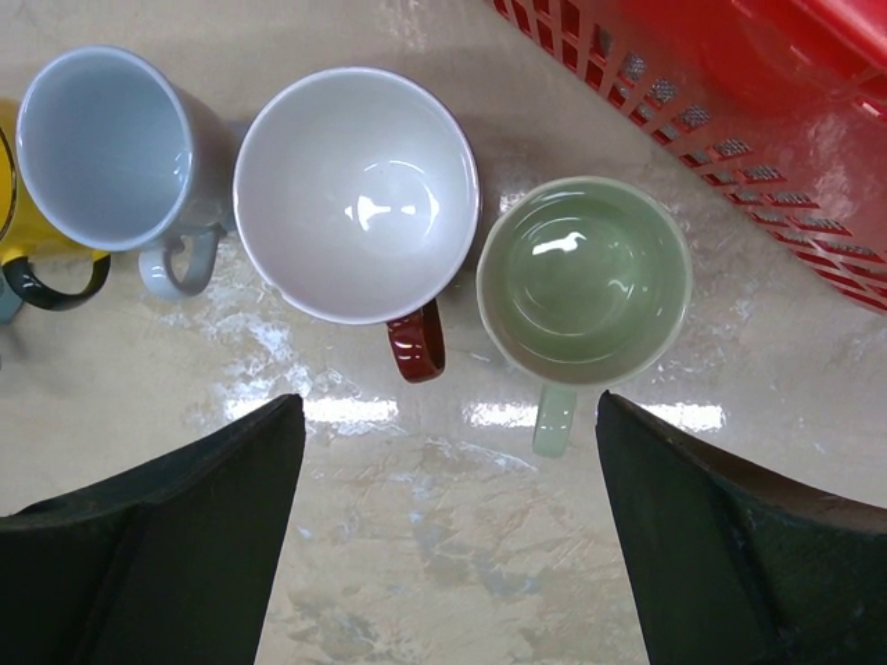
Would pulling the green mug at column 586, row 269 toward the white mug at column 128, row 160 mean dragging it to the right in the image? no
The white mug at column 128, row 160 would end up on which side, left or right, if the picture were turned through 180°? right
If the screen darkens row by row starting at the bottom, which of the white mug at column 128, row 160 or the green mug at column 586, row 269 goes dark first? the green mug
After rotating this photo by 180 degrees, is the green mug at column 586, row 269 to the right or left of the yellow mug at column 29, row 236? left
